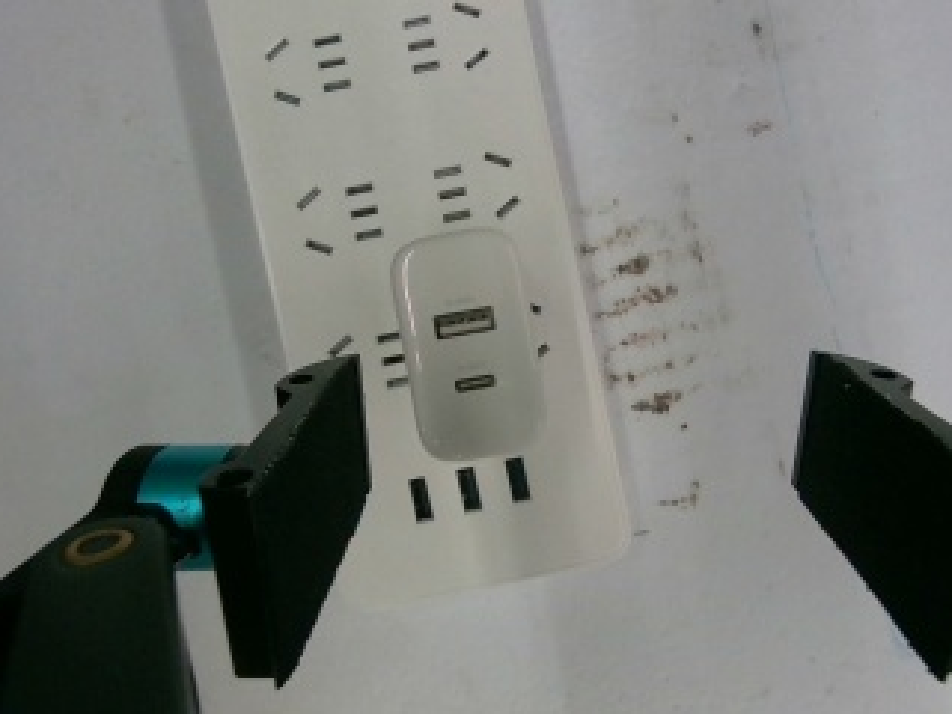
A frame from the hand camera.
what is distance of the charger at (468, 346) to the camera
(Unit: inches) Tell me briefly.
The range from the camera to the charger at (468, 346) is 7.2 inches.

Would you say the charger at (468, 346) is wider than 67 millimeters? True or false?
False

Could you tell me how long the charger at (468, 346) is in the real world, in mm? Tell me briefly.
The estimate for the length of the charger at (468, 346) is 64 millimeters.

